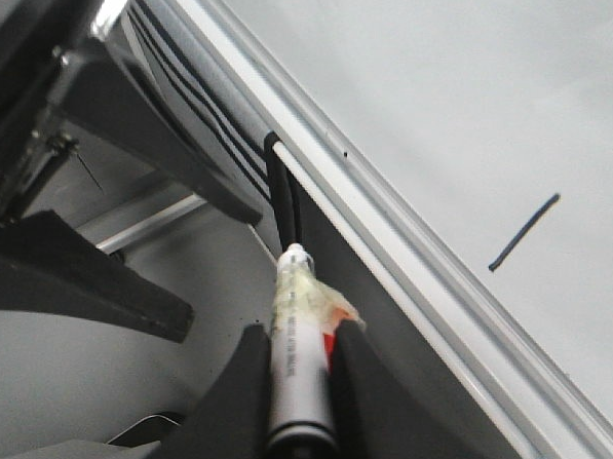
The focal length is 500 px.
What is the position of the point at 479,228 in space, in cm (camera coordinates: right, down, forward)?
(7.7, 0.0, 22.4)

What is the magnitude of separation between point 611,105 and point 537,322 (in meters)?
0.110

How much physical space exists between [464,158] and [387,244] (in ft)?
0.361

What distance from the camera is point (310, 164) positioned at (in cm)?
35.6

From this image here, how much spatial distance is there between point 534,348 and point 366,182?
0.121 m

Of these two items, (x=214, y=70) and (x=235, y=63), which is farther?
(x=214, y=70)

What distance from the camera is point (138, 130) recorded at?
0.498 feet

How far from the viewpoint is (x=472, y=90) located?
18.6 cm

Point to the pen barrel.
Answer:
(297,370)

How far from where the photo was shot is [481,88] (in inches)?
7.14

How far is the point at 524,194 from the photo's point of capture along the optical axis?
0.618ft

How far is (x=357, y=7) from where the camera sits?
221mm

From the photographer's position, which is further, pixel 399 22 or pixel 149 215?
pixel 149 215

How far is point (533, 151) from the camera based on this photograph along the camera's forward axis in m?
0.174

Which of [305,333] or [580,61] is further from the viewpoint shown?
[580,61]

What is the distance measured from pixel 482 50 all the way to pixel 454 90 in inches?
0.91

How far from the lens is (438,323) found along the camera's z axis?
0.298 meters

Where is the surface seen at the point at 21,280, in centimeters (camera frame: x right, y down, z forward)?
(-8.7, 1.6, 15.4)
